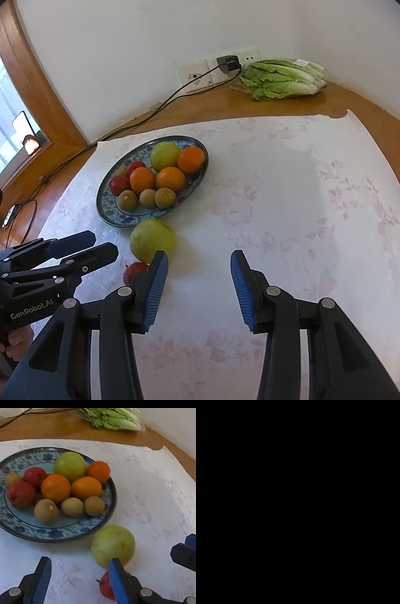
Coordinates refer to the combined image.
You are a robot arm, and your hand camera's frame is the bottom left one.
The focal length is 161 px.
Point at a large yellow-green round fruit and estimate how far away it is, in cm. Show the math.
Pixel: (113, 545)
Endpoints: (90, 549), (135, 542)
Size in pixels = sqrt((135 - 90)^2 + (549 - 542)^2) = 46 px
Real size ≈ 4.4 cm
Distance from the camera = focal length * real size / size in pixels = 161 * 4.4 / 46 = 15.4 cm
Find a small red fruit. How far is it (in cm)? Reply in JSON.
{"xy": [106, 587], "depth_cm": 13.5}
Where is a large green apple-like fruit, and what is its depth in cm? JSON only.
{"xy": [70, 466], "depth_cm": 19.4}
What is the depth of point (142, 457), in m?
0.328
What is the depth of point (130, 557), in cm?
14.9
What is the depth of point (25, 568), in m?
0.150
